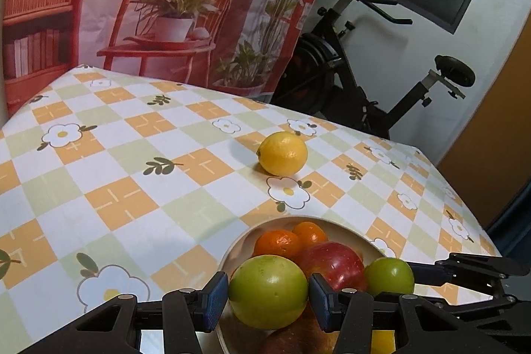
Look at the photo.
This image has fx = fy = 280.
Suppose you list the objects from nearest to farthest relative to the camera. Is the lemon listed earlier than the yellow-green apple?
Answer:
no
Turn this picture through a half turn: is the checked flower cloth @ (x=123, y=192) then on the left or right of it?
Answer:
right
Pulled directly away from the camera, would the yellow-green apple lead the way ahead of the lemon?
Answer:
no
